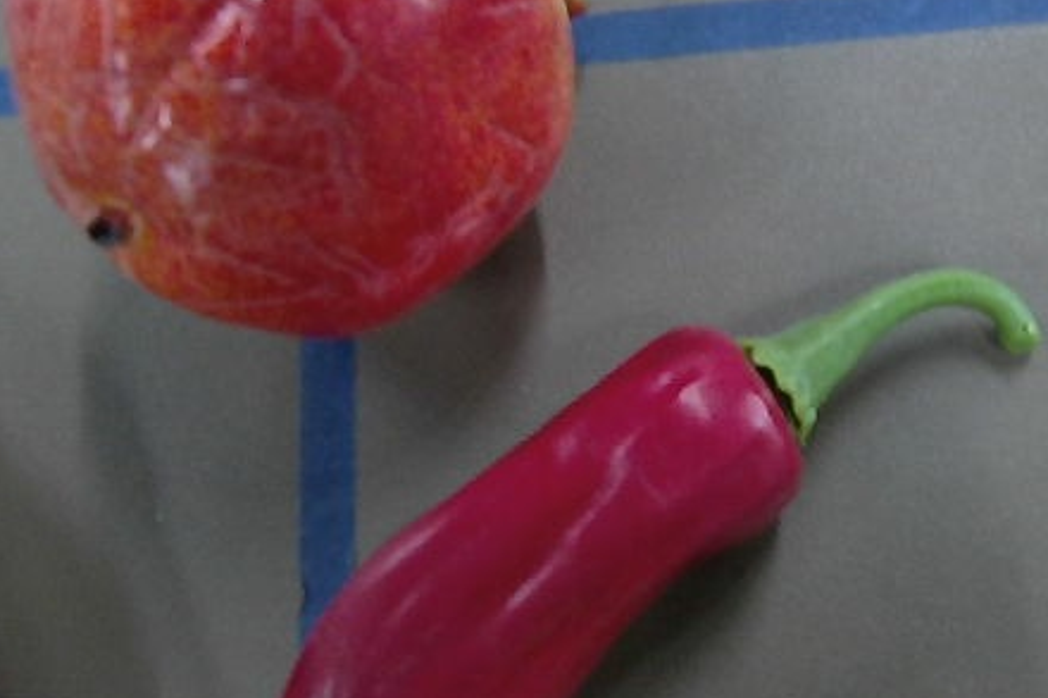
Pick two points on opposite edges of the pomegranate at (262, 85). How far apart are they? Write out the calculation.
Real size ≈ 7.4 cm
Endpoints: (15, 85), (572, 85)
Size in the image = 572 - 15 = 557 px
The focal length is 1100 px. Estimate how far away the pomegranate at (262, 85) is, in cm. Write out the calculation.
Depth = focal length * real size / size in the image = 1100 * 7.4 / 557 = 14.6 cm
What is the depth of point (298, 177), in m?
0.140
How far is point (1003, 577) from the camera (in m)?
0.184
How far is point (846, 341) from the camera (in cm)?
18.0
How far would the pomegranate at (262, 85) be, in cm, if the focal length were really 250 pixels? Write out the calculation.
Depth = focal length * real size / size in the image = 250 * 7.4 / 557 = 3.3 cm
